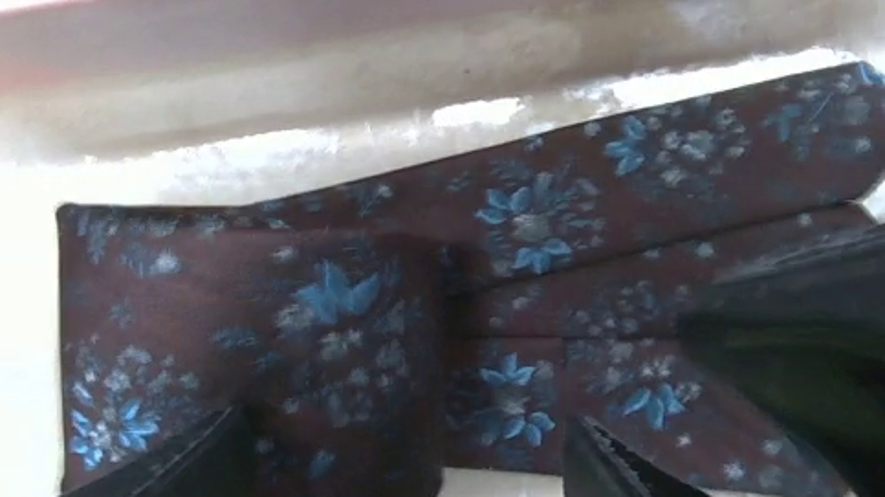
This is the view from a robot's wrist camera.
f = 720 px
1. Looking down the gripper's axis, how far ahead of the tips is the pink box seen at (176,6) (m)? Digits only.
0.040
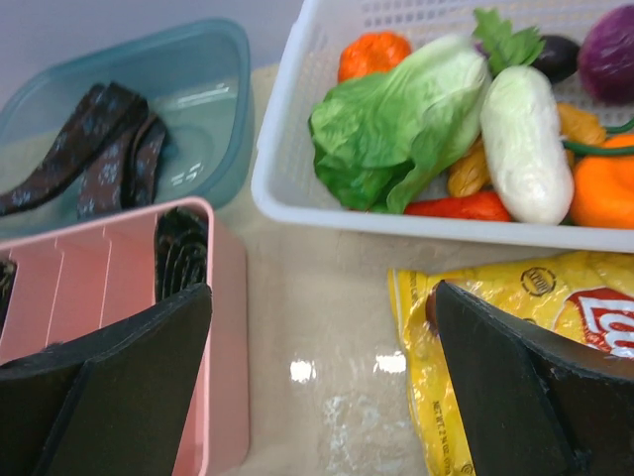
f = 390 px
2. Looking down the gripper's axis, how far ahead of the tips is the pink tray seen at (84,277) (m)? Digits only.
0.148
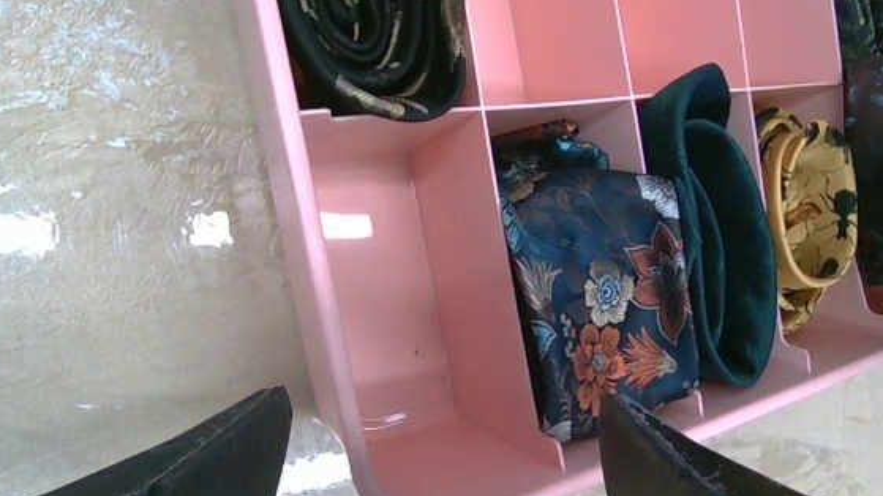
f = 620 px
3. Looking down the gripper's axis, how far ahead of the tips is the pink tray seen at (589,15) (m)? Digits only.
0.164
